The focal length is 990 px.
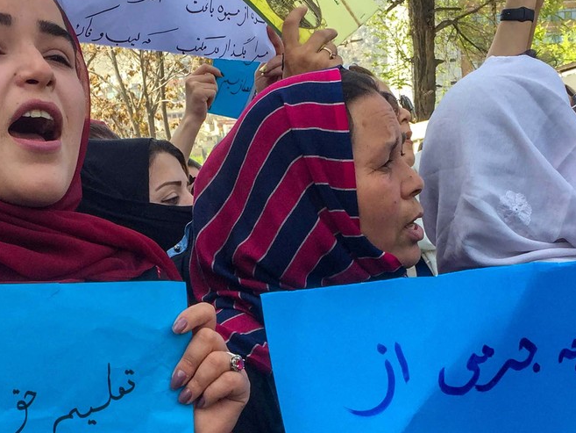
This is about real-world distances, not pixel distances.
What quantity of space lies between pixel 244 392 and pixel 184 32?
1.83m

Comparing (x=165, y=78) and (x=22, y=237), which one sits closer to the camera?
(x=22, y=237)

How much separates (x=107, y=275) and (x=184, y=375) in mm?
256

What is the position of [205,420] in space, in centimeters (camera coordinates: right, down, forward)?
(-11, 27, 128)

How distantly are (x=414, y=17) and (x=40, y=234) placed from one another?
14414mm

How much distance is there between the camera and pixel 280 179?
183 cm

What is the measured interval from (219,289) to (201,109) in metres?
1.99

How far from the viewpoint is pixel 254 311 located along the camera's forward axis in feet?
5.80

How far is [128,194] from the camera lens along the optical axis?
11.3ft

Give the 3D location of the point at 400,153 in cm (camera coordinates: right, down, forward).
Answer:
(21, -12, 191)

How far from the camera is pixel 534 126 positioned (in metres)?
2.08

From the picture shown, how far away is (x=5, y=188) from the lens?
1.35 meters

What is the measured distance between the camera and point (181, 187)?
358cm

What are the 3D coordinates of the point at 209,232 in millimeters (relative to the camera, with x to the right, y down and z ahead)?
(-149, 30, 1887)

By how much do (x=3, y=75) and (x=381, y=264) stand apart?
782mm

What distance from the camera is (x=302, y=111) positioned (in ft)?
6.07

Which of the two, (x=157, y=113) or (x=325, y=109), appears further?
(x=157, y=113)

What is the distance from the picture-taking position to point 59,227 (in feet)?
4.61

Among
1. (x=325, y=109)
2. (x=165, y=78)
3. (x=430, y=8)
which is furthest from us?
(x=165, y=78)

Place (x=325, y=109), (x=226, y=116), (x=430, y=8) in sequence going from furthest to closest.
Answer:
(x=430, y=8)
(x=226, y=116)
(x=325, y=109)

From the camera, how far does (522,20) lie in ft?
9.64

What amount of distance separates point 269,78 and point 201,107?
2.45 feet

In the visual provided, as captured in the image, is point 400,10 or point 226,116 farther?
point 400,10
